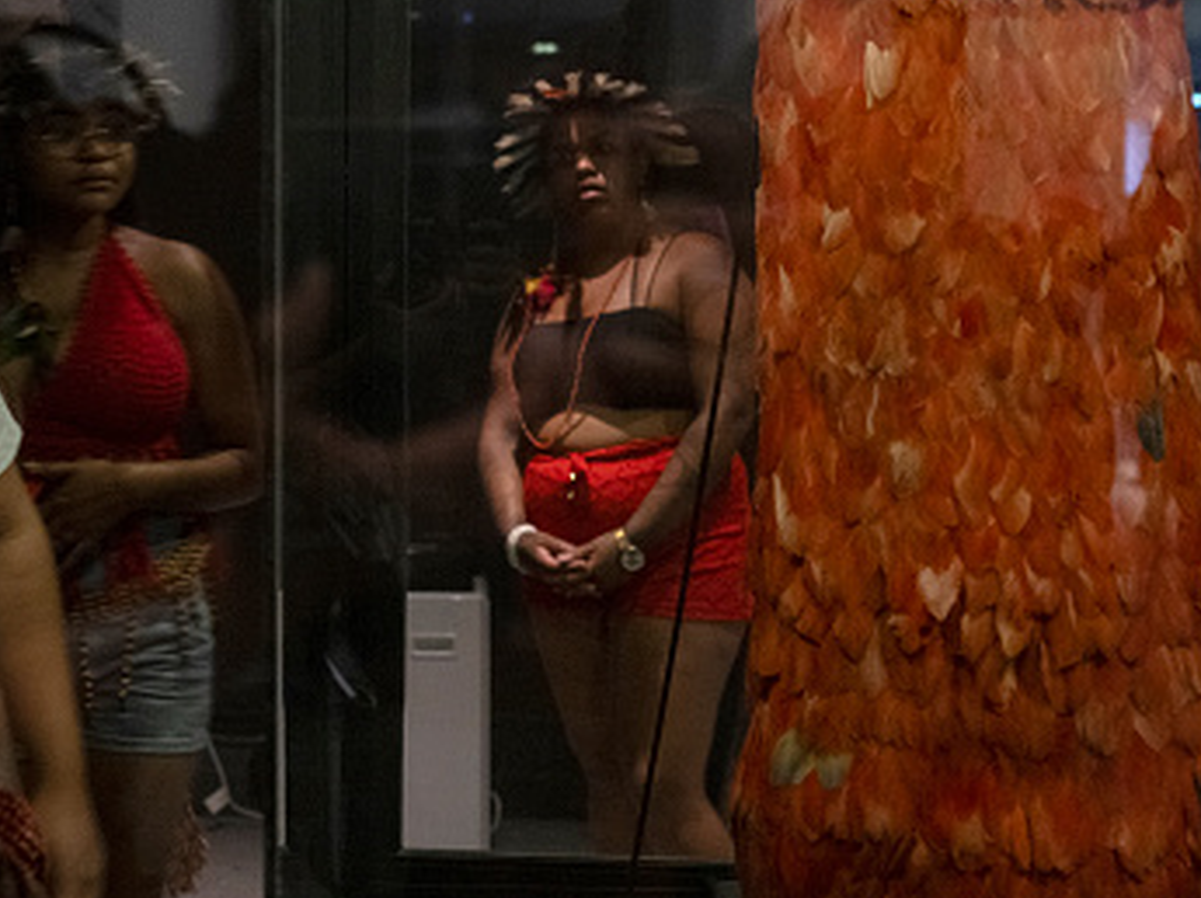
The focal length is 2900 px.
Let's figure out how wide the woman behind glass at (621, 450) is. 41 cm
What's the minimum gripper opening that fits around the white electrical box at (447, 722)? 13 cm
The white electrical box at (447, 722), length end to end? 42 cm
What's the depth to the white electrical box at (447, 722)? 481 cm
